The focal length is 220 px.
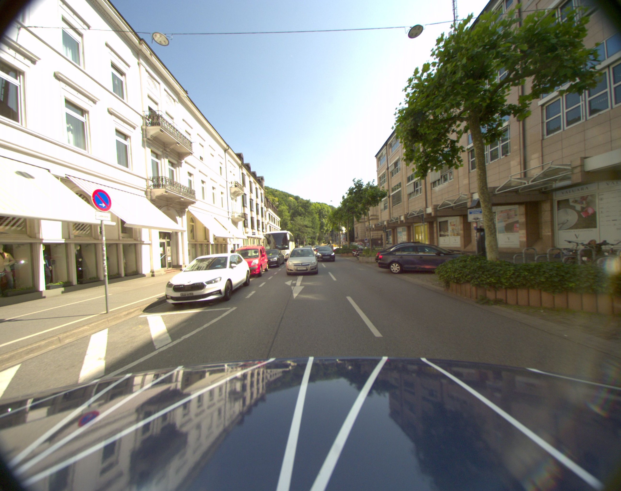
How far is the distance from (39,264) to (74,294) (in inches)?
68.1

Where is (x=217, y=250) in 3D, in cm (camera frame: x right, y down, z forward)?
(-1068, 27, 2471)

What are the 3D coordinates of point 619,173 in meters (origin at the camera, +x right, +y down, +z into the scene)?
(11.07, -2.68, 7.84)

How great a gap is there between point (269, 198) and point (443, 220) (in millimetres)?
44148

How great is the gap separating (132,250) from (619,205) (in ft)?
79.7

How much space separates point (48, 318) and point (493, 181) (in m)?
22.8

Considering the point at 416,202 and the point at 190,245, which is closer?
the point at 190,245

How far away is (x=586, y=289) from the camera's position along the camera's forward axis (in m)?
4.31

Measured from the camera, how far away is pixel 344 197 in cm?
1991

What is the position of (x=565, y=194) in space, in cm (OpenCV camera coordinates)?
(1324, -276, 1137)

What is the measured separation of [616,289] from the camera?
160 inches

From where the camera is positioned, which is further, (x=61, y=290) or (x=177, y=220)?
(x=177, y=220)

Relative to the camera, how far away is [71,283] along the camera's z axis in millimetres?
9340

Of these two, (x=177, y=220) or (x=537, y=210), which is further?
(x=177, y=220)

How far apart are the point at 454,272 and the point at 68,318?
36.1 ft

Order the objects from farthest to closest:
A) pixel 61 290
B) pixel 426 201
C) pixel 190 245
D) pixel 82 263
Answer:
pixel 426 201, pixel 190 245, pixel 82 263, pixel 61 290

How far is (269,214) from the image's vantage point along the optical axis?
182ft

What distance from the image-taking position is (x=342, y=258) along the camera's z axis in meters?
26.4

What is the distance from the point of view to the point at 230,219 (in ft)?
92.6

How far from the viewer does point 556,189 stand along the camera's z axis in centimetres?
1126

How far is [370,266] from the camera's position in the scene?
16241mm

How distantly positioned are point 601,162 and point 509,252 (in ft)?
27.8

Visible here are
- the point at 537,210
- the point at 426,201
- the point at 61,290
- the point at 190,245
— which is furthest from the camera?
the point at 426,201
